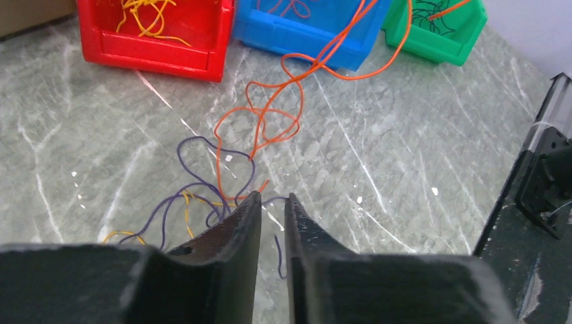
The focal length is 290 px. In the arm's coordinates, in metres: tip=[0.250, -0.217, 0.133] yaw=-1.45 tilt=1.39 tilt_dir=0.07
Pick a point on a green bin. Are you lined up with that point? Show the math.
Green bin: pixel (432, 47)
Spot straight below the gripper: (238, 247)
Error right in the picture ≈ 0.244 m
Error up in the picture ≈ 0.290 m
Picture right, in the arm's axes = (cos(yaw), sin(yaw)) = (cos(-1.45), sin(-1.45)) = (0.121, -0.993)
Picture up, in the arm's axes = (-sin(yaw), cos(yaw)) = (0.993, 0.121)
Move = error right × picture right + error up × picture up = 0.244 × (0.121, -0.993) + 0.290 × (0.993, 0.121) = (0.317, -0.207) m
Goal = tip + move = (0.250, -0.217) + (0.317, -0.207) = (0.567, -0.424) m
Length of the move = √(0.317² + (-0.207)²) = 0.379 m
Lined up (within 0.02 m)? 0.379 ≥ 0.02, so no
